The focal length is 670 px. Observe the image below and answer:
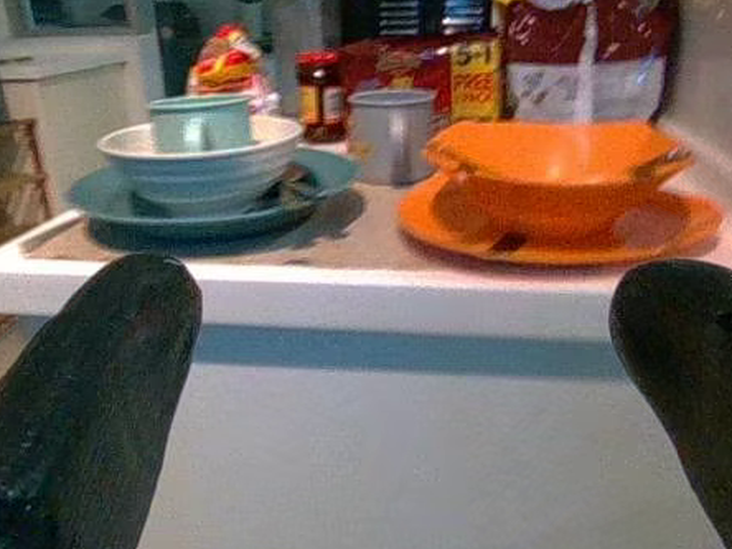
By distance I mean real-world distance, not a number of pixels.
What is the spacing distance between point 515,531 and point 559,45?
466 mm

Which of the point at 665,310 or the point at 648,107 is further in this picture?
the point at 648,107

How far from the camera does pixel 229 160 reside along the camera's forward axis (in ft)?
1.55

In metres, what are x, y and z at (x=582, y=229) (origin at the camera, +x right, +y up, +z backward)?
(0.147, 0.031, -0.452)

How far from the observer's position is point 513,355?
44.2 centimetres

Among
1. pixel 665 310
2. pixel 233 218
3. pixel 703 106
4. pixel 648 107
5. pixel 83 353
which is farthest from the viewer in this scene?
pixel 648 107

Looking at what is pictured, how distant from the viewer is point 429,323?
0.43 metres

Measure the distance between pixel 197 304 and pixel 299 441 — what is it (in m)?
0.42

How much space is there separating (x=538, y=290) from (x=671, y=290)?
32.6 centimetres

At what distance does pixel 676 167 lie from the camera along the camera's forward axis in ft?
1.32

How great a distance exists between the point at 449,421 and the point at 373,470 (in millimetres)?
75

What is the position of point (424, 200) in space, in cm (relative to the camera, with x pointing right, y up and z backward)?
(4.8, 6.1, -54.4)

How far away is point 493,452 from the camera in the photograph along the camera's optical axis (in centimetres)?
48.1

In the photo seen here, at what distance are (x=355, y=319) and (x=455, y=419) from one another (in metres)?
0.11

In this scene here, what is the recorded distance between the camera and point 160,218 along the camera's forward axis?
1.634 feet

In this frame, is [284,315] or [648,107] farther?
[648,107]

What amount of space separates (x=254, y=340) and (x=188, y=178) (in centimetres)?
12.5

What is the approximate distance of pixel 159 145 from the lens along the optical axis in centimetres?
50.9

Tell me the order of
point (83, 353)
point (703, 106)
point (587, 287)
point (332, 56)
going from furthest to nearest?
point (332, 56)
point (703, 106)
point (587, 287)
point (83, 353)

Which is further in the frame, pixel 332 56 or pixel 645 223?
pixel 332 56

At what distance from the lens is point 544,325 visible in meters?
0.42

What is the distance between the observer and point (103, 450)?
6.7cm

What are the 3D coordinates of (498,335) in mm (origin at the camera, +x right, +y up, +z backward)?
(84, -38, -423)
